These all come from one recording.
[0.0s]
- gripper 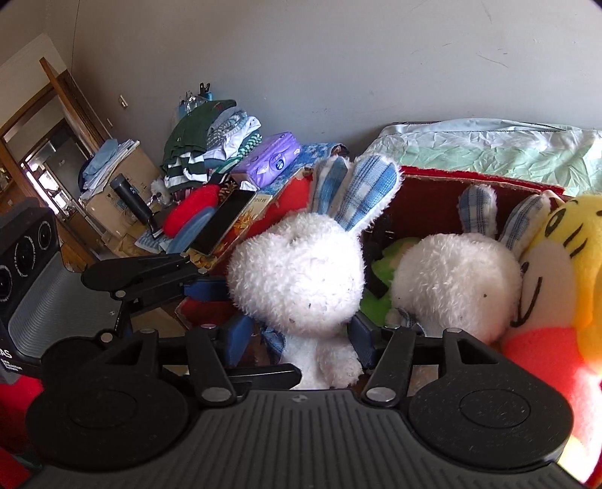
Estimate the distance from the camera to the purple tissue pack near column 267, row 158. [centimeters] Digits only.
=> 61.7
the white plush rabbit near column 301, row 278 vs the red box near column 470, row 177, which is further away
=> red box
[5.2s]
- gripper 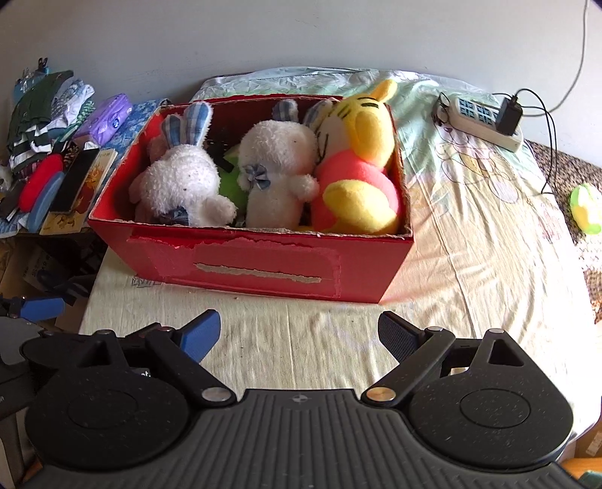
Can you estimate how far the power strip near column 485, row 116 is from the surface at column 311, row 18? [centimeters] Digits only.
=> 44.7
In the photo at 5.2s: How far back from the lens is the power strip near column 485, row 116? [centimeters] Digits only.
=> 44.9
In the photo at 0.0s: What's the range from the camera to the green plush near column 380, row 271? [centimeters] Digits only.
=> 20.2
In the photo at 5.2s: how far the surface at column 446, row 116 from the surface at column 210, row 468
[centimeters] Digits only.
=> 63.4
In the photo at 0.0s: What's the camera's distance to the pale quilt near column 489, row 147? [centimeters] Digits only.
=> 38.0
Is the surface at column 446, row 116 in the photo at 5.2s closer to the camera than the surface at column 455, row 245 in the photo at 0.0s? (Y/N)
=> N
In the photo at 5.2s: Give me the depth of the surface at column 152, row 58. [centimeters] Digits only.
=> 57.2
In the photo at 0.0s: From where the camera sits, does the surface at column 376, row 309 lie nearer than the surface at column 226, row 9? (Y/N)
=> Y
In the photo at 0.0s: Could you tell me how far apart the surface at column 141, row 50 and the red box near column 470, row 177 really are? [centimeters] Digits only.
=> 133.8
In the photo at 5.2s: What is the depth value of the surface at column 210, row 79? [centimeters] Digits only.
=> 61.4
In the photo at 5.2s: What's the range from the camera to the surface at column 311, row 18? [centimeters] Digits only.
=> 49.8
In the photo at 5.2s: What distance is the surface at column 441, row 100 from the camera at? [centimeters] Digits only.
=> 49.8
